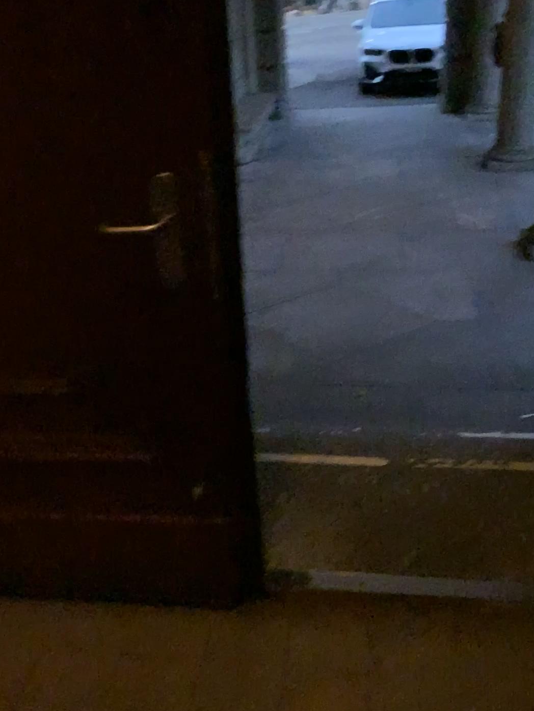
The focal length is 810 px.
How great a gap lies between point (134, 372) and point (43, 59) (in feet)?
2.22

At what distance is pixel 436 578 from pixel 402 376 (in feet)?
9.01

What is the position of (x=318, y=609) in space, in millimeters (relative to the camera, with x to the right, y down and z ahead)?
(132, 653, 2070)

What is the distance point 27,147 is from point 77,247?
0.22 m

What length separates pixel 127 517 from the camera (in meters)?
1.99

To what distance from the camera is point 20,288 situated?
1.78 m

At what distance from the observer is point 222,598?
6.81ft

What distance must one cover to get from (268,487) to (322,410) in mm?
2012

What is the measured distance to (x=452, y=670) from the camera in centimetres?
188

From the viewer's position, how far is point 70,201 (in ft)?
5.45

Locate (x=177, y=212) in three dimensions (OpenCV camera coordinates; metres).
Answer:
(-0.18, -0.29, 1.64)

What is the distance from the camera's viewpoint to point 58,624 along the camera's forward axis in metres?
2.06

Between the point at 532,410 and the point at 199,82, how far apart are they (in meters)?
3.36

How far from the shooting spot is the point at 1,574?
6.98ft

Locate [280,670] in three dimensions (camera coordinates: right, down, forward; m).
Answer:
(0.03, 0.75, 1.90)

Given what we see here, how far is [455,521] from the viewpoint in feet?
7.59

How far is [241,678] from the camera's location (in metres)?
1.89
